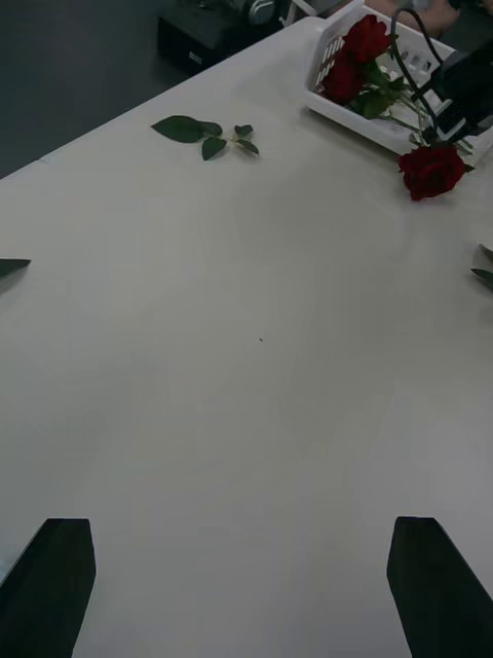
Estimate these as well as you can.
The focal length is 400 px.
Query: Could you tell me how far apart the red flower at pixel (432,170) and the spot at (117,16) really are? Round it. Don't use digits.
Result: One hundred one inches.
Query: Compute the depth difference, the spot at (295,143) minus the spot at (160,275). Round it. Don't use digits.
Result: Eight inches.
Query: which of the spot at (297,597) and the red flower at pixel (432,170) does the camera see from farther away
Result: The red flower at pixel (432,170).
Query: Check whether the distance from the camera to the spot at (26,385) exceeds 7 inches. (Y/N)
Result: Y.
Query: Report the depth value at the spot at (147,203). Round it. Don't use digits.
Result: Twenty inches.
